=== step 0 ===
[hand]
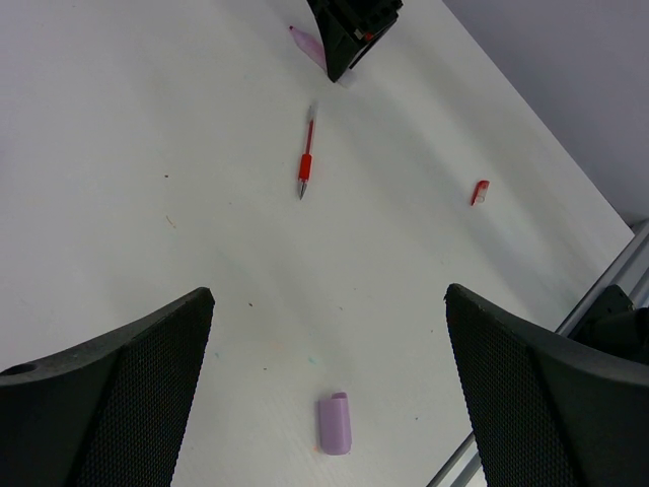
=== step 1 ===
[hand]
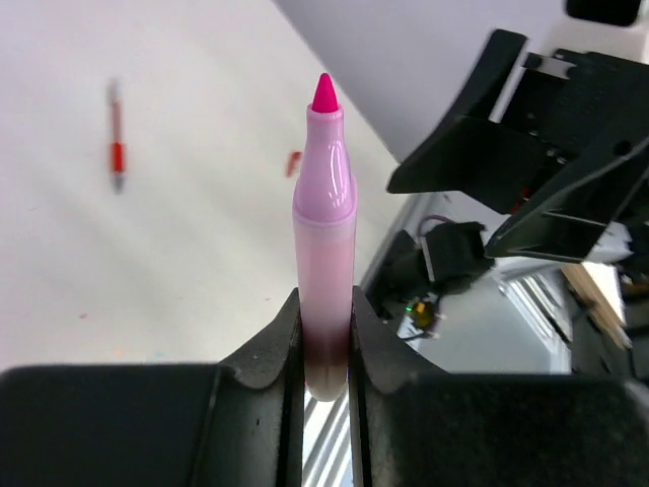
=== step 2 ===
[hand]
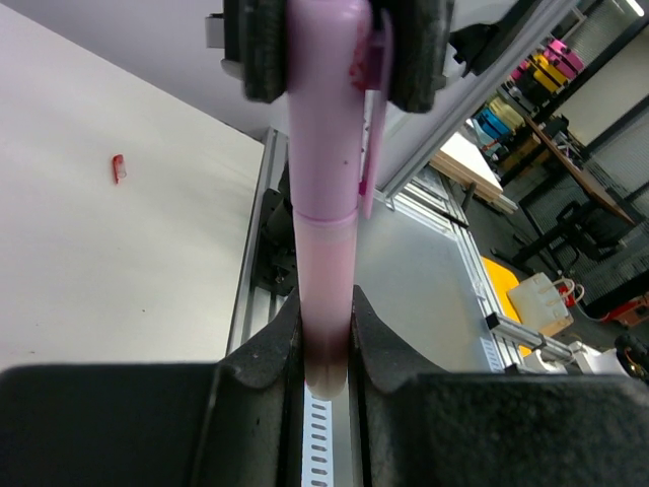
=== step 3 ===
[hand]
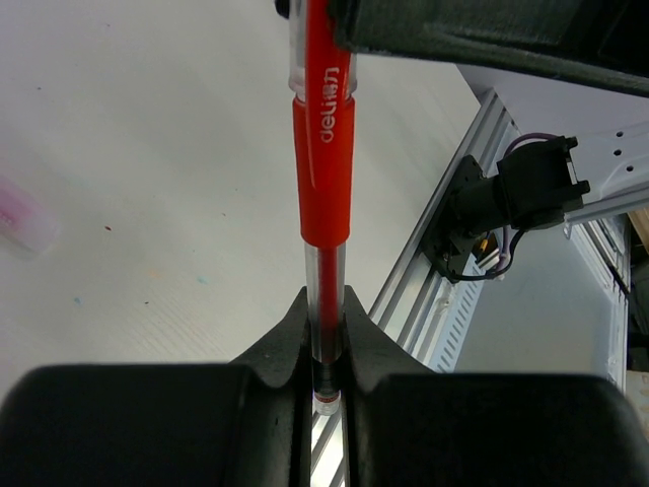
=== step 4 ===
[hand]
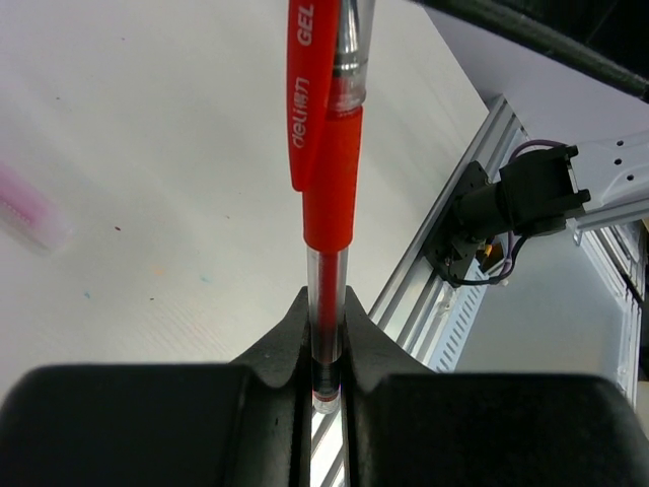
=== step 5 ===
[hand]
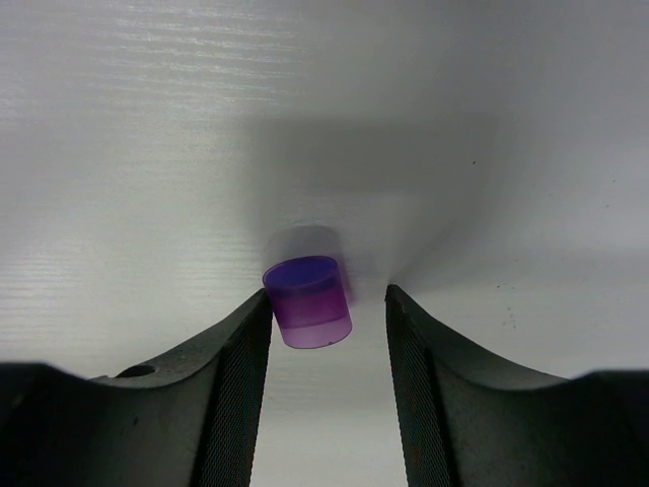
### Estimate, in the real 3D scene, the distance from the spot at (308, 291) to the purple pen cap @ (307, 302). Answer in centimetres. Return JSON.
{"result_cm": 0.4}

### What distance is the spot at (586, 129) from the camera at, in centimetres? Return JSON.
{"result_cm": 11.4}

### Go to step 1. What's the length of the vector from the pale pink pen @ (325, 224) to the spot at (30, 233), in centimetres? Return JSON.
{"result_cm": 33.0}

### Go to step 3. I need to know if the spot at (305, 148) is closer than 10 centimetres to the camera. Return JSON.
{"result": true}

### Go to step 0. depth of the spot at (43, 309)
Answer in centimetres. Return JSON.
{"result_cm": 27.6}

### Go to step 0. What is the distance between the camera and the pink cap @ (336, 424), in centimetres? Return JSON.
{"result_cm": 30.4}

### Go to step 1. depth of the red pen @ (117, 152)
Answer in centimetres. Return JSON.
{"result_cm": 38.0}

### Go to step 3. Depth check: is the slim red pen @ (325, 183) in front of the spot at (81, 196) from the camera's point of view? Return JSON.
{"result": true}

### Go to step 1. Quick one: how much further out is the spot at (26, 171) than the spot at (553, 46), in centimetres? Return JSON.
{"result_cm": 9.3}

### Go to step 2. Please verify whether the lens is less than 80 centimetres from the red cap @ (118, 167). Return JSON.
{"result": true}

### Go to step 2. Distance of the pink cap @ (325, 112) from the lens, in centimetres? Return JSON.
{"result_cm": 6.8}

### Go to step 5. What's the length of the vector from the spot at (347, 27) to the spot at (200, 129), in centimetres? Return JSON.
{"result_cm": 4.9}

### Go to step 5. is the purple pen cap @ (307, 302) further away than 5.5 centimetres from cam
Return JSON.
{"result": true}

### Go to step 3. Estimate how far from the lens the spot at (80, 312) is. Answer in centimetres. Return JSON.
{"result_cm": 23.4}

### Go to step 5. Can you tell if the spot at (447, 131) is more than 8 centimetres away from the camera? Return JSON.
{"result": true}

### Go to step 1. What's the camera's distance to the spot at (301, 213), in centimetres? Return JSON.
{"result_cm": 8.6}

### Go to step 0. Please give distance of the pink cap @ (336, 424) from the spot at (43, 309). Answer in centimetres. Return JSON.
{"result_cm": 22.8}

